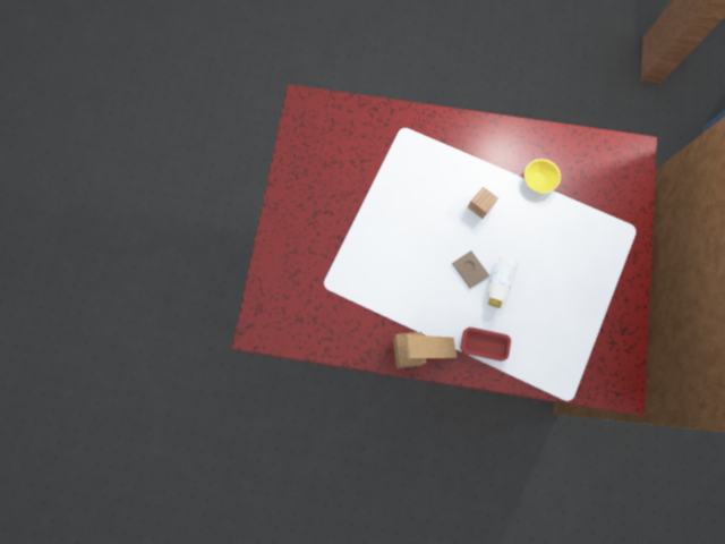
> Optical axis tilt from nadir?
13°.
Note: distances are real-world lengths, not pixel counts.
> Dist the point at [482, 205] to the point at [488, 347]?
322 mm.
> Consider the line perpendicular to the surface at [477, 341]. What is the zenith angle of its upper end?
0°.
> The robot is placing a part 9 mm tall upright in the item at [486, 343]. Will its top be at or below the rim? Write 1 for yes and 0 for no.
1
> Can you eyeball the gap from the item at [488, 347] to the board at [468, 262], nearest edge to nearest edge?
89 mm.
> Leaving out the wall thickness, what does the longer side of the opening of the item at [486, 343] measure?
91 mm.
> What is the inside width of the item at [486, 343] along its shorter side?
45 mm.
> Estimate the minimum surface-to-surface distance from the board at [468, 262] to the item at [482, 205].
83 mm.
